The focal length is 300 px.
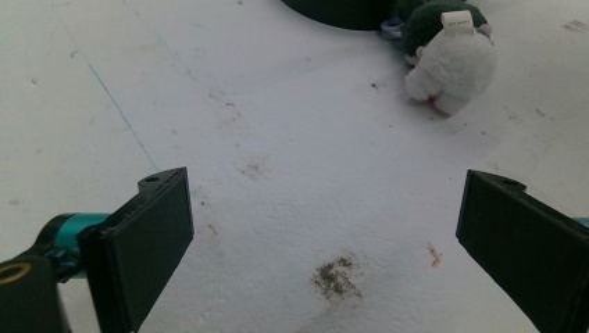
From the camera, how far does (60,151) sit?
0.530ft

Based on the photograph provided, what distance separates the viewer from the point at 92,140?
6.64 inches

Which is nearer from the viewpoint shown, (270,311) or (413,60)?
(270,311)

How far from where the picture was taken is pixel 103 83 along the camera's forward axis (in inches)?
7.74

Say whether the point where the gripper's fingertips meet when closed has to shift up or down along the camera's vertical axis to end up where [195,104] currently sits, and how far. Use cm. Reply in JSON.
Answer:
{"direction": "up", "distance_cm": 4.8}

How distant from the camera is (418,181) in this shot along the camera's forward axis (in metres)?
0.187

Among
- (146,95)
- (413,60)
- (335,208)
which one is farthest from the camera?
(413,60)

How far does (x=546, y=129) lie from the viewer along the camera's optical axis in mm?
241

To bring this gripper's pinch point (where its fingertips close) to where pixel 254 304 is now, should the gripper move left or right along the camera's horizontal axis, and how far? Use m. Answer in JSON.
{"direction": "left", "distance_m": 0.027}

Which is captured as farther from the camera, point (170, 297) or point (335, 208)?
point (335, 208)

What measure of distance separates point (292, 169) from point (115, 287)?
0.408 feet

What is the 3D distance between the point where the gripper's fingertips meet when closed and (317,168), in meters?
0.068

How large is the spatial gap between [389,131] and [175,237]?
166 mm

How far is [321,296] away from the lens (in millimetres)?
138

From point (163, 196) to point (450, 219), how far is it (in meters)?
0.158

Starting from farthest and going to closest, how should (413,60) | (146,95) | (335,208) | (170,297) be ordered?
(413,60) → (146,95) → (335,208) → (170,297)

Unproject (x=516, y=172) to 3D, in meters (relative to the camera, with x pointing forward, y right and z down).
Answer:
(0.206, 0.152, 0.004)

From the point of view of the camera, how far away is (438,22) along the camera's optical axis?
22.9cm

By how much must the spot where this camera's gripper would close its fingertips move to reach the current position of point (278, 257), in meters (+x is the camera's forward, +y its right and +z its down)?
(0.032, -0.017, 0.036)

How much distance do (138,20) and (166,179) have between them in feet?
0.724

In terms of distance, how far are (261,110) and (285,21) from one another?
12.4 centimetres

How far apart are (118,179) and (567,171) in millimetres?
293

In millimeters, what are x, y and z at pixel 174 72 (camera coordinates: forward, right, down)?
(213, -85, -67)

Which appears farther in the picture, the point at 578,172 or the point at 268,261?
the point at 578,172

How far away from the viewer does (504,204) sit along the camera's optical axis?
77 mm

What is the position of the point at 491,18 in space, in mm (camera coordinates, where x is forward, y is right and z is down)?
(359, 236, -178)

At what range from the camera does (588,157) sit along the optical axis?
0.227 meters
